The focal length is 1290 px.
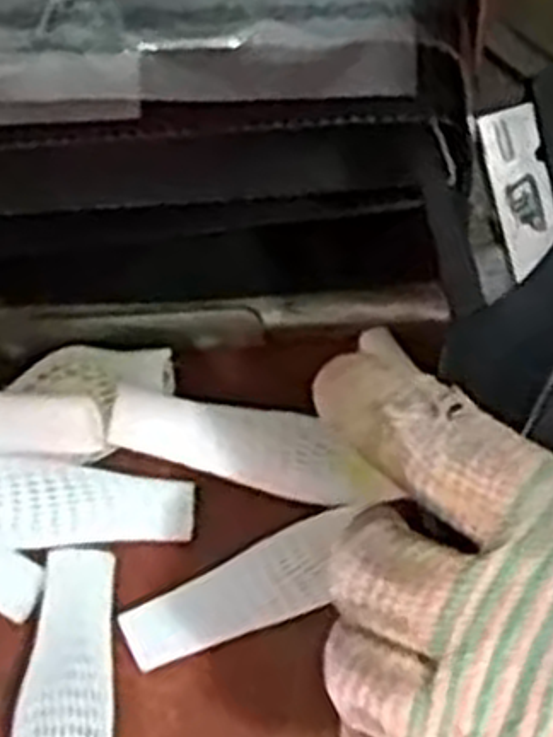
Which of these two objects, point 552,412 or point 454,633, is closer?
point 454,633

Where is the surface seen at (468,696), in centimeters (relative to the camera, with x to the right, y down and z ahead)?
(3.8, 6.5, 25.0)

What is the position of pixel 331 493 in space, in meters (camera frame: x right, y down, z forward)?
(0.016, 0.037, 0.379)

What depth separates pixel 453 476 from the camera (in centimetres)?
25.9

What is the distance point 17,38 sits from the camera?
26.7 cm

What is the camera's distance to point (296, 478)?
14.92 inches

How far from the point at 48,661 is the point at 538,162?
7.92 inches

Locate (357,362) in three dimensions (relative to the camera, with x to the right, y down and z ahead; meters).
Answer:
(0.018, -0.001, 0.289)

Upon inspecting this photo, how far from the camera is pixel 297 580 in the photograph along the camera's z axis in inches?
14.95

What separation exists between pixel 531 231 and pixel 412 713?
11.1 cm

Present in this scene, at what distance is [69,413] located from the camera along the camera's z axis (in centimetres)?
37.0

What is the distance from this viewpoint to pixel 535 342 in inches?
11.13

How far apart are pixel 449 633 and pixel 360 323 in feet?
0.510

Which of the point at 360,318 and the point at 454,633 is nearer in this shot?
the point at 454,633

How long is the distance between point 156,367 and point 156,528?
0.048 m

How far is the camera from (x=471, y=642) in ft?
0.821

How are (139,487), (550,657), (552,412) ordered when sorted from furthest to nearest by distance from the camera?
(139,487) → (552,412) → (550,657)

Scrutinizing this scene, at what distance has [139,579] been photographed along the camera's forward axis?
0.390 metres

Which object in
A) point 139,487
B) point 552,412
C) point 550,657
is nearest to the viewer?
point 550,657

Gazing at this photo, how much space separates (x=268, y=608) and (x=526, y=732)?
0.479 ft

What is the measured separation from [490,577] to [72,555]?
176mm

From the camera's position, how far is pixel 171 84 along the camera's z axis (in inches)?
10.49

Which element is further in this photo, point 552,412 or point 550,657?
point 552,412
